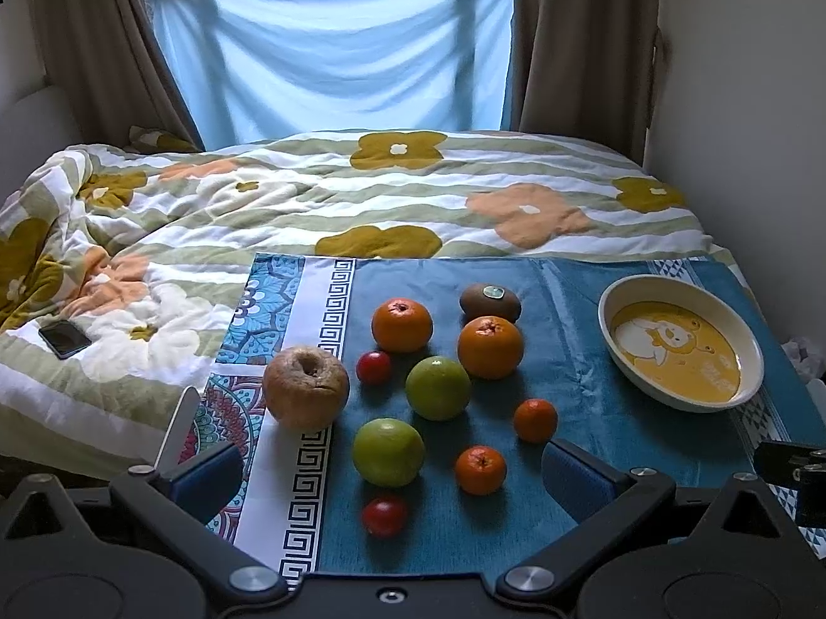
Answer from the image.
check: width of the green apple at (387, 448) < 7cm?
Answer: Yes
depth check: the green apple at (387, 448) vs the kiwi at (481, 298), which is farther
Reply in plain English.
Answer: That would be the kiwi.
depth from camera for the red tomato at (384, 516)
(Unit: cm) No need to be exact. Reply in plain English.
Answer: 31cm, roughly.
